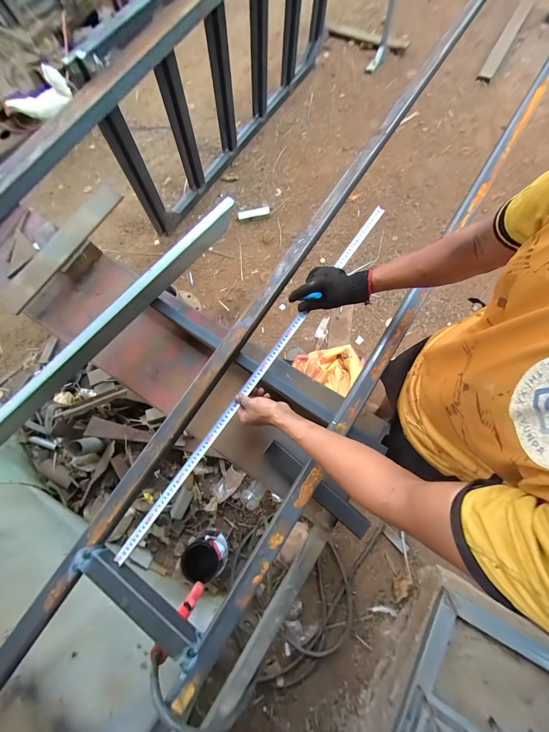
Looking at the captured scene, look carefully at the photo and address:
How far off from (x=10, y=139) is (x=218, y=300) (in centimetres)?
162.6

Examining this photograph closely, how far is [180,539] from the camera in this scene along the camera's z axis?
127.8cm

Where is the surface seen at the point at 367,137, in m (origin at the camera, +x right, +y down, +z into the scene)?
(0.728, -1.792, 2.092)

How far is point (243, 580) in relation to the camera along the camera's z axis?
0.501 meters

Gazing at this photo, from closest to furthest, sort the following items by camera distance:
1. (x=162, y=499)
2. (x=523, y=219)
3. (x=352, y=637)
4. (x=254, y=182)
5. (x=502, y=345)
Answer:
(x=502, y=345), (x=523, y=219), (x=162, y=499), (x=352, y=637), (x=254, y=182)

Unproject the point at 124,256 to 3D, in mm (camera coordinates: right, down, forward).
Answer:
(-953, -697, 1698)

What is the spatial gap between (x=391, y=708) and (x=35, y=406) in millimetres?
1527

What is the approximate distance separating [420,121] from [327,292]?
2.303 m

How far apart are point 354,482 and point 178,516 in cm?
120.2

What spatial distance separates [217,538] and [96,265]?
1.154 meters

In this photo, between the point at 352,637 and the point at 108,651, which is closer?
the point at 108,651

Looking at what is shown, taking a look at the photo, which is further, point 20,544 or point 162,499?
point 20,544

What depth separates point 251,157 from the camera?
1.952m

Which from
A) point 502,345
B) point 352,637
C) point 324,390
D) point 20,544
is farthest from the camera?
point 352,637

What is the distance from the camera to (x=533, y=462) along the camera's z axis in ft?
0.622

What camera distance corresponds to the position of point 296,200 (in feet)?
6.138

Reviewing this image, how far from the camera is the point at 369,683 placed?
1.083m

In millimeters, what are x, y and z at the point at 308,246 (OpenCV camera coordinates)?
(87, -310, 691)

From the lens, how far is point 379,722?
94.8 cm

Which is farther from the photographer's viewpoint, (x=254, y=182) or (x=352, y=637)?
(x=254, y=182)

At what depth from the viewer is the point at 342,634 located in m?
1.142

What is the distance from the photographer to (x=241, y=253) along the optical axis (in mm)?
1766

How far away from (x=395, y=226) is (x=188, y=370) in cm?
166.2
